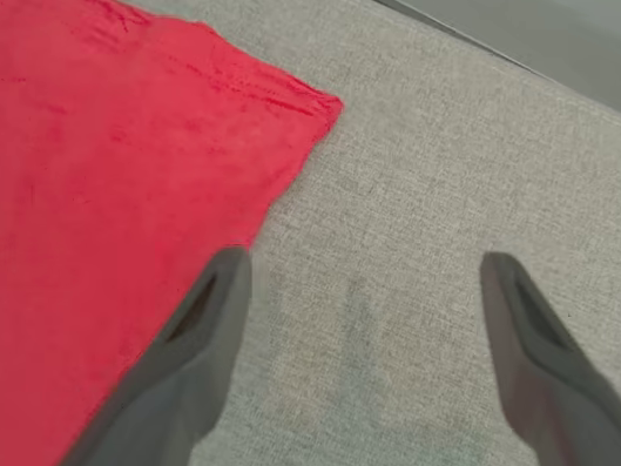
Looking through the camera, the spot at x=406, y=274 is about 247 millimetres away.
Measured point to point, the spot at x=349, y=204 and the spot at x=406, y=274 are 39 millimetres apart.
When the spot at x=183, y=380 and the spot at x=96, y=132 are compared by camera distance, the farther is the spot at x=96, y=132.
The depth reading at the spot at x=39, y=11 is 252 millimetres.
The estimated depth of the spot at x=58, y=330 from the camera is 230 millimetres.
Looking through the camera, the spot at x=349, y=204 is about 250 millimetres away.
